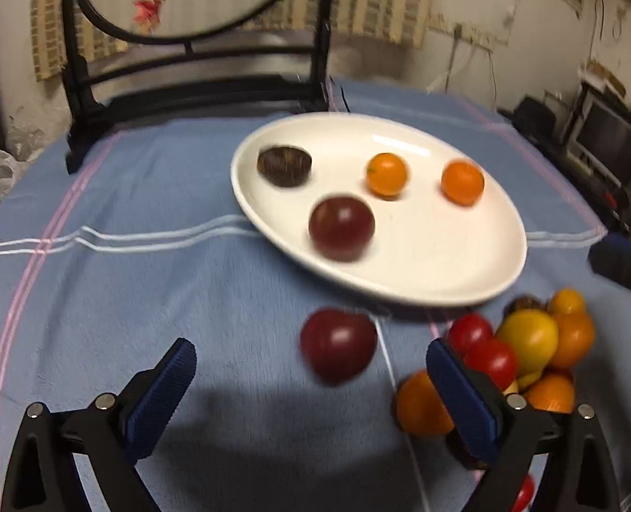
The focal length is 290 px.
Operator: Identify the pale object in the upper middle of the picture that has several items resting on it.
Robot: It is a white oval plate.
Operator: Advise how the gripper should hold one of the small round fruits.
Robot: Gently, without squeezing hard.
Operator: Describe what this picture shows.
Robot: A robot gripper reaches over a blue cloth-covered table with assorted fruit, some on a white plate and some piled at the right.
Operator: Tell me whether pixel (176, 371) is closer to the camera than the lone red plum at (338, 345). Reply YES or NO.
Robot: YES
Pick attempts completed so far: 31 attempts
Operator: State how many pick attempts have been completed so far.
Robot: 31 attempts
